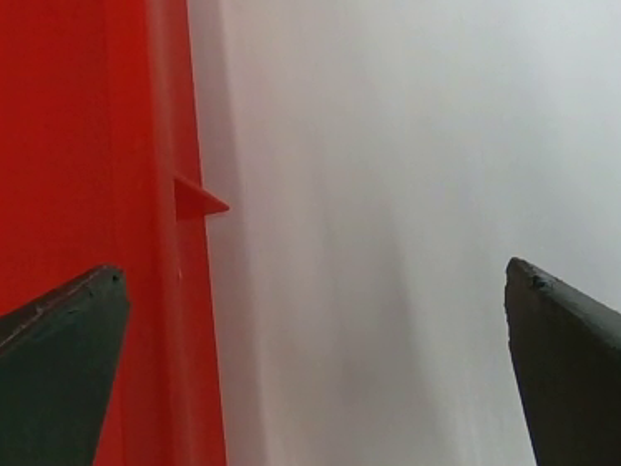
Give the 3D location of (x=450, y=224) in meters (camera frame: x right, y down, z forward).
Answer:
(0.049, -0.003, 0.227)

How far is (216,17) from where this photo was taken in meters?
0.270

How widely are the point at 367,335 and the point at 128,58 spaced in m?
0.120

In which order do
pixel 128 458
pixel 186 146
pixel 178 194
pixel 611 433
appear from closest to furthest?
pixel 611 433
pixel 128 458
pixel 178 194
pixel 186 146

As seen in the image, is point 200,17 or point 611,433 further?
point 200,17

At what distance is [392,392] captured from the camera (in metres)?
0.222

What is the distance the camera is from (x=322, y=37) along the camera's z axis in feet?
0.834

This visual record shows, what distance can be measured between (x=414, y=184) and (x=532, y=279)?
106 mm

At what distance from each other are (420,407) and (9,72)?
0.767 feet

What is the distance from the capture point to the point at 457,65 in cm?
23.7

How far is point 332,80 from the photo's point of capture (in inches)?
9.82

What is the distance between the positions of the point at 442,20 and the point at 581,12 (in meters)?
0.049

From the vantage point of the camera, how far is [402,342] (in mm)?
224

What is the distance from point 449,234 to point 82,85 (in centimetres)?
17.2

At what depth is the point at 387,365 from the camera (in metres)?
0.224

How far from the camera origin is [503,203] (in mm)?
223

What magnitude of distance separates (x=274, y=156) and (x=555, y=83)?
0.347 feet

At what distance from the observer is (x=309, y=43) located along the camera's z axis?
0.255m

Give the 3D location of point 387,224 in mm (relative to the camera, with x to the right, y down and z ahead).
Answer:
(28, -3, 233)

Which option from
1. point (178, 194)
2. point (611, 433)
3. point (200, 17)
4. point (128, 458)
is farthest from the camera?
point (200, 17)

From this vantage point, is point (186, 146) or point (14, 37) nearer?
point (186, 146)

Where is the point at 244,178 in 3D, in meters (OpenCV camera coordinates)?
(-0.026, -0.022, 0.252)

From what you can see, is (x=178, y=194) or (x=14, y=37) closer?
(x=178, y=194)
